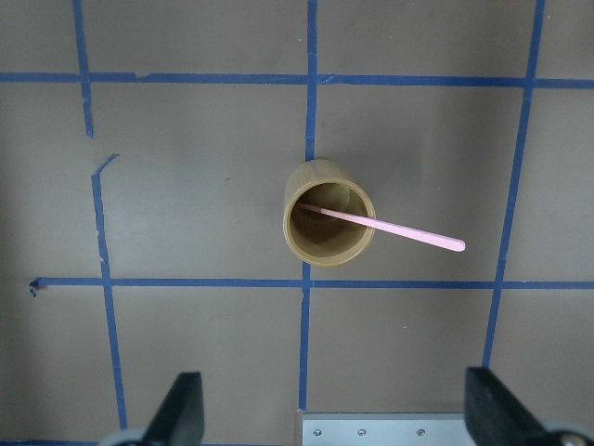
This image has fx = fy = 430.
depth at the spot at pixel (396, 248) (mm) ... 522
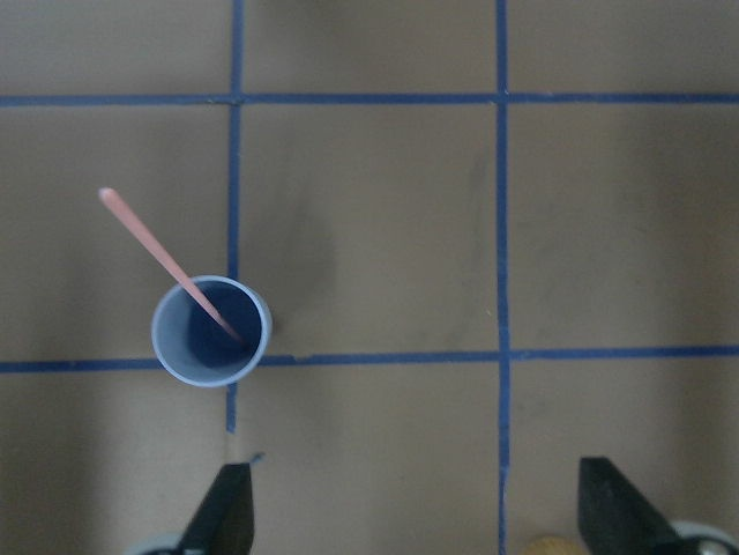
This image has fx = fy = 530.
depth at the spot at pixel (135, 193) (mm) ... 477
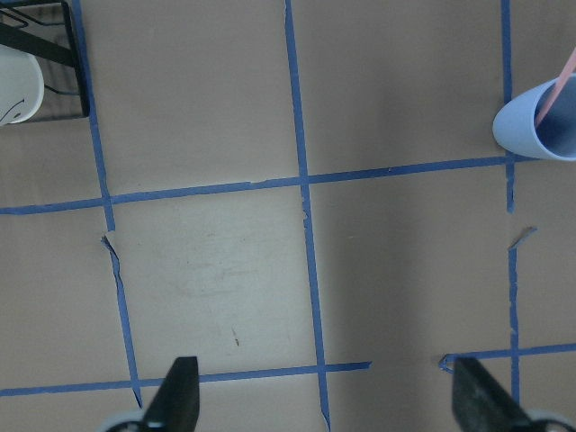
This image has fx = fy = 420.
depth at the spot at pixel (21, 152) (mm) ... 498
